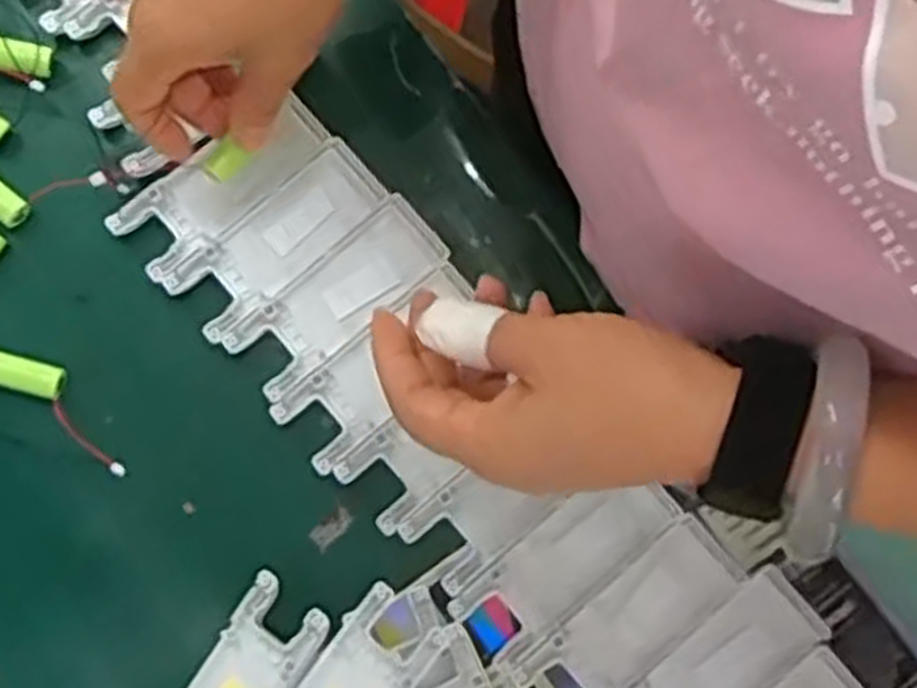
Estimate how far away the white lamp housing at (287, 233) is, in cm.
47.0
